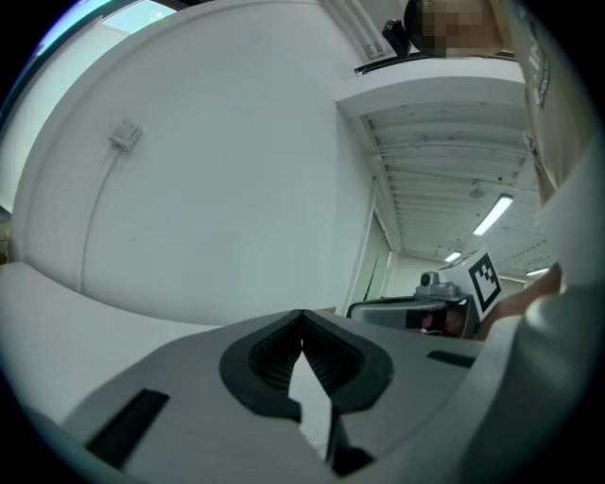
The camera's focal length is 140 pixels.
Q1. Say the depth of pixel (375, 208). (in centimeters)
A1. ~219.1cm.

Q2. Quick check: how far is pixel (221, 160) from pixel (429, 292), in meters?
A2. ~0.662m.

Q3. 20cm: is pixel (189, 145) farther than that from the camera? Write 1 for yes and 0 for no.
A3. 1

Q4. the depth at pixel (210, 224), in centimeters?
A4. ~45.4cm.

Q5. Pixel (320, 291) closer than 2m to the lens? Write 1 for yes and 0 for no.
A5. 1

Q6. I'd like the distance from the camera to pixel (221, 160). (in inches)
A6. ~17.4in.

